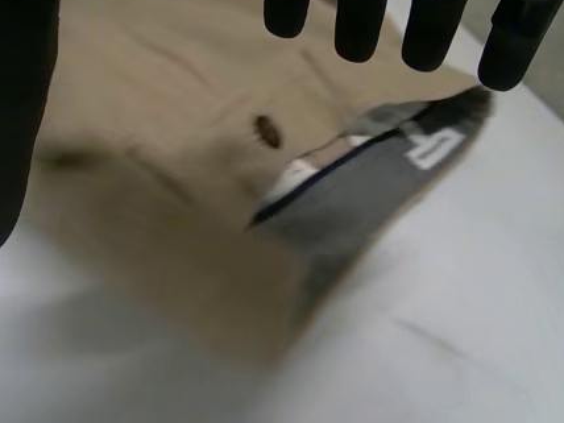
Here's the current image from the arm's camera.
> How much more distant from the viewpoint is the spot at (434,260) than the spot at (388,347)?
Roughly 62 mm.
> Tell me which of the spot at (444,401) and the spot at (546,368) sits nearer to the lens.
The closer one is the spot at (444,401).
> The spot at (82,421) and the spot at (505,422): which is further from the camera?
The spot at (505,422).
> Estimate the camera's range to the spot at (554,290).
Estimated at 331 mm.
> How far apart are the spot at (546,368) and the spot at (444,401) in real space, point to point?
About 87 mm apart.
